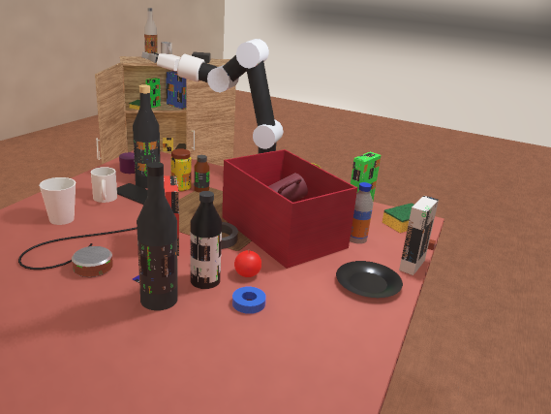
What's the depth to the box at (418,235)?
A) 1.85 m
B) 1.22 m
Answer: B
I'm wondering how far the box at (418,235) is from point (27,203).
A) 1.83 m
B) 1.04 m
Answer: B
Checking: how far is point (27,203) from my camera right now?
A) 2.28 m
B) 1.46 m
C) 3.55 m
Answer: B
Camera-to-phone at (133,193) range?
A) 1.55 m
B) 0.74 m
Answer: A
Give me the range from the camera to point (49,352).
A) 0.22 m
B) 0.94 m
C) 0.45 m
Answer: B
